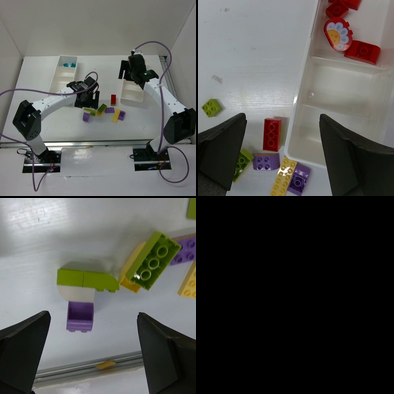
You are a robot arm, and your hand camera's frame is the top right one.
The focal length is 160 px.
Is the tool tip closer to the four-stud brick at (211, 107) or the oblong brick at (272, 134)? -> oblong brick
